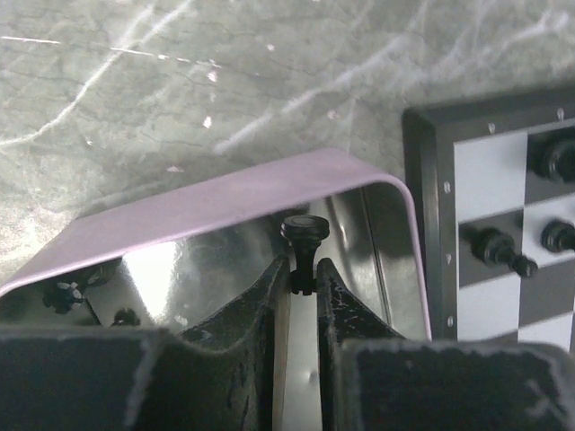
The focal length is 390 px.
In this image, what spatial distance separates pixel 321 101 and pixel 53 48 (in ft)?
0.29

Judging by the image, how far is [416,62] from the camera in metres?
0.15

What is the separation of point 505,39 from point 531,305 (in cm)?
12.0

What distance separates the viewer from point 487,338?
0.17 meters

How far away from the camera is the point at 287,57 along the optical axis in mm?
139

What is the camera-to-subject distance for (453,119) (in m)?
0.14

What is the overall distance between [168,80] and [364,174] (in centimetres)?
7.6

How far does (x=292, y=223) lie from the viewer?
0.14 m

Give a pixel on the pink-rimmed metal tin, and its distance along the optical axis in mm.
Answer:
[212, 200], 119 mm

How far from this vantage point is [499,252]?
0.15 m

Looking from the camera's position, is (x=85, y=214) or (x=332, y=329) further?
(x=85, y=214)

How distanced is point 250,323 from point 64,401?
5.4 cm

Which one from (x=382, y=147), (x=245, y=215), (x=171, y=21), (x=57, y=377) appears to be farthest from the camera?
(x=382, y=147)

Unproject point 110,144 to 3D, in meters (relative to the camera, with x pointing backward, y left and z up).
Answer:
(-0.139, 0.061, 0.025)

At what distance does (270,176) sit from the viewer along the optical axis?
128 mm

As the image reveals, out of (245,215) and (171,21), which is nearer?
(245,215)

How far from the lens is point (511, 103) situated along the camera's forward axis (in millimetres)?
142

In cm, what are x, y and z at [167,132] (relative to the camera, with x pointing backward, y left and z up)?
(-14.1, 4.2, 2.9)

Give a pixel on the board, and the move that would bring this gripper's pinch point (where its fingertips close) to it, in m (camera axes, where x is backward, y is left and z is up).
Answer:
(570, 270), offset (-0.022, -0.127, -0.008)
